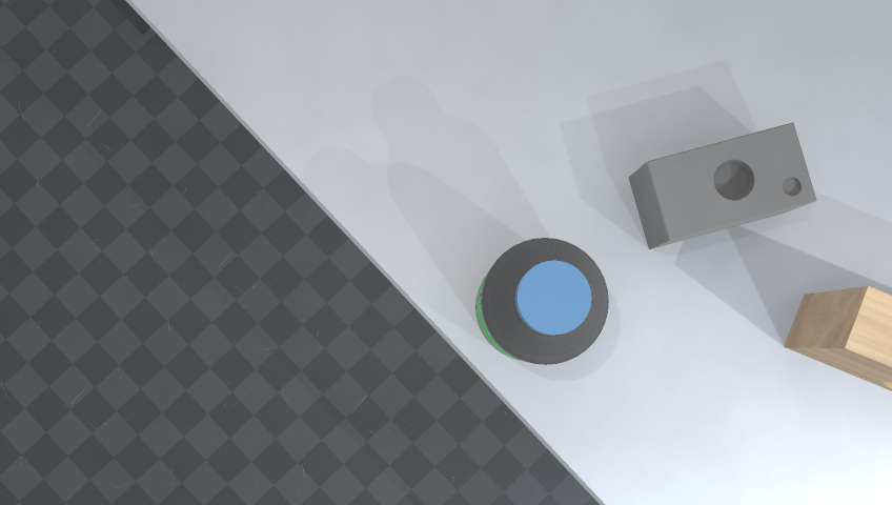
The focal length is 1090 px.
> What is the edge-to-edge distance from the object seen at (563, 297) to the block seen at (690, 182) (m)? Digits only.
0.041
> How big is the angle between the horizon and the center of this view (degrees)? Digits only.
85
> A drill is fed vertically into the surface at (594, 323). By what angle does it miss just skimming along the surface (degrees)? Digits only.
31
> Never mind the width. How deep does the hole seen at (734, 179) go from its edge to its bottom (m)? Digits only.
0.012
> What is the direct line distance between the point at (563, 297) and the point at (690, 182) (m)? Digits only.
0.116
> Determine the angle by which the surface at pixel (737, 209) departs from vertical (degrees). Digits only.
90
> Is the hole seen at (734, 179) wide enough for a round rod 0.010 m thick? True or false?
true
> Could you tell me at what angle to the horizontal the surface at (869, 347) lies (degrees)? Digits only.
0
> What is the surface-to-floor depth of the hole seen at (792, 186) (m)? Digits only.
0.004
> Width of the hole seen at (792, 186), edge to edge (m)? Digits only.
0.009
